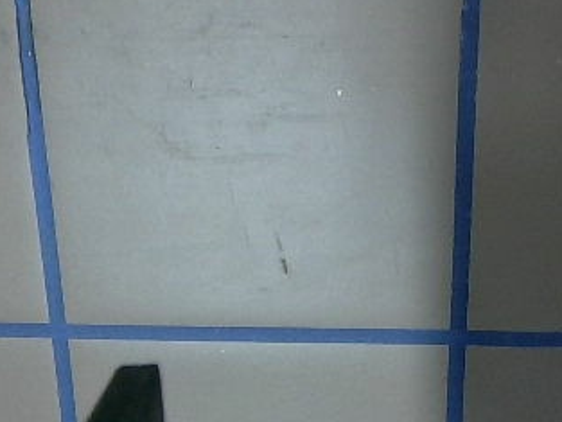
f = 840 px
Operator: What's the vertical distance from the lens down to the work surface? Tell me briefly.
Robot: The camera is at 44.4cm.
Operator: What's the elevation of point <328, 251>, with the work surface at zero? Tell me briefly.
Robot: Its height is 0.0cm.
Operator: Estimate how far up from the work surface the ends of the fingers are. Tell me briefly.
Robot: The drop is 30.3cm.
